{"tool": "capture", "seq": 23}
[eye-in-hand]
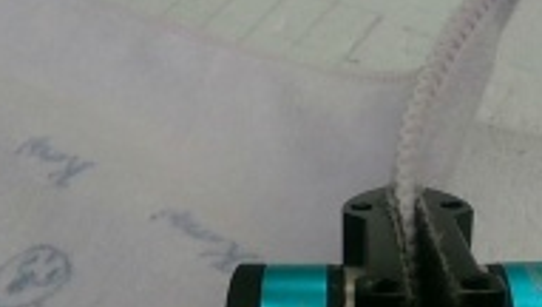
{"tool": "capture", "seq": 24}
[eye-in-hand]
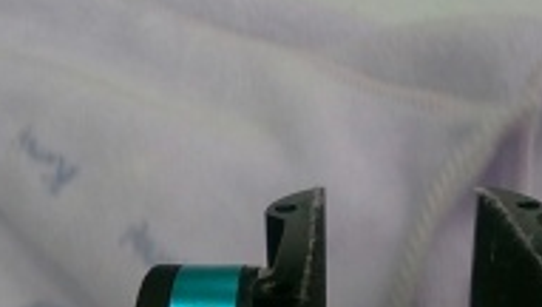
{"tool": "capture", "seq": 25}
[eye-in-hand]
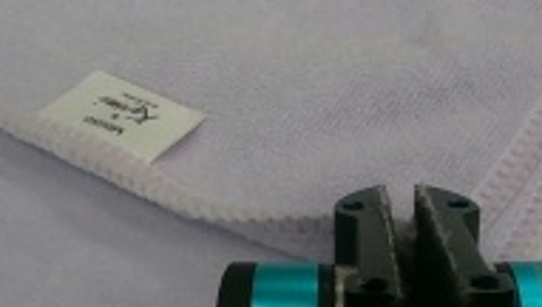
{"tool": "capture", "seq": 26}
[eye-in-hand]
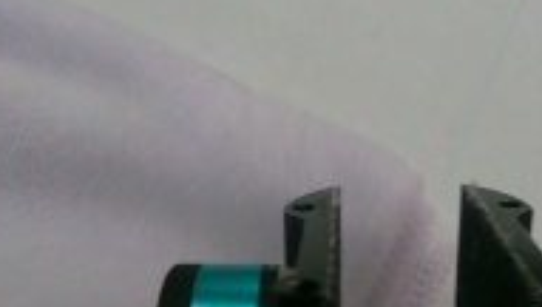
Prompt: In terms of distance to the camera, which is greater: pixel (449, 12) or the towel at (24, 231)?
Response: Between pixel (449, 12) and the towel at (24, 231), the one lying at greater depth is pixel (449, 12).

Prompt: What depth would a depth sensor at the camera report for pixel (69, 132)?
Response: The depth at pixel (69, 132) is 0.172 m.

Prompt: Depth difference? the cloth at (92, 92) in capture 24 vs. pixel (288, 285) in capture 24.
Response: The distance from the camera to the cloth at (92, 92) in capture 24 exceeds that to pixel (288, 285) in capture 24 by 0.114 m.

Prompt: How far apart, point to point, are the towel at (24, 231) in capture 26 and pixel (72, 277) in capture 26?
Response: Measured point to point, the towel at (24, 231) in capture 26 and pixel (72, 277) in capture 26 are 0.021 m apart.

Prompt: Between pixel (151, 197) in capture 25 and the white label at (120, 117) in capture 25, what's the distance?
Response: The distance of pixel (151, 197) in capture 25 from the white label at (120, 117) in capture 25 is about 0.029 m.

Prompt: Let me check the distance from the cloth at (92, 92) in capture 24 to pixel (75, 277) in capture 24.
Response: The estimated distance from pixel (75, 277) in capture 24 to the cloth at (92, 92) in capture 24 is 0.055 m.

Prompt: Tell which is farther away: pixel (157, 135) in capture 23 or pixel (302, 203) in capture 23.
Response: From the camera's viewpoint, the farther of pixel (157, 135) in capture 23 and pixel (302, 203) in capture 23 is pixel (157, 135) in capture 23.

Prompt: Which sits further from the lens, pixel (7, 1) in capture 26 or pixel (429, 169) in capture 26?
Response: Depth comparison of pixel (429, 169) in capture 26 and pixel (7, 1) in capture 26: the farther is pixel (7, 1) in capture 26.

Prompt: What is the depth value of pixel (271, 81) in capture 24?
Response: The camera is separated from pixel (271, 81) in capture 24 by 0.186 m.

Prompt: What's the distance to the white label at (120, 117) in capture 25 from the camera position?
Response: The distance between the camera and the white label at (120, 117) in capture 25 comes out to 0.134 m.

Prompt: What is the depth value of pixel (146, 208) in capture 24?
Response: The distance between the lens and pixel (146, 208) in capture 24 is 0.165 m.

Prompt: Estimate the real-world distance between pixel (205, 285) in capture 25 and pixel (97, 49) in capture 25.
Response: distance from pixel (205, 285) in capture 25 to pixel (97, 49) in capture 25 is roughly 0.078 m

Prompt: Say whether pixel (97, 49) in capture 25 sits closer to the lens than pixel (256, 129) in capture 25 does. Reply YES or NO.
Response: NO

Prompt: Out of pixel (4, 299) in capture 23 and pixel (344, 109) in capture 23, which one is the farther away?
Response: Looking at pixel (4, 299) in capture 23 and pixel (344, 109) in capture 23, the one further back is pixel (344, 109) in capture 23.

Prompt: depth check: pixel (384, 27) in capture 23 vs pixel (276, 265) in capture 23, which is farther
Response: Of the two, pixel (384, 27) in capture 23 and pixel (276, 265) in capture 23, the farther is pixel (384, 27) in capture 23.

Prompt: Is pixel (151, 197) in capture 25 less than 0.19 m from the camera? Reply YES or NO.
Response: YES

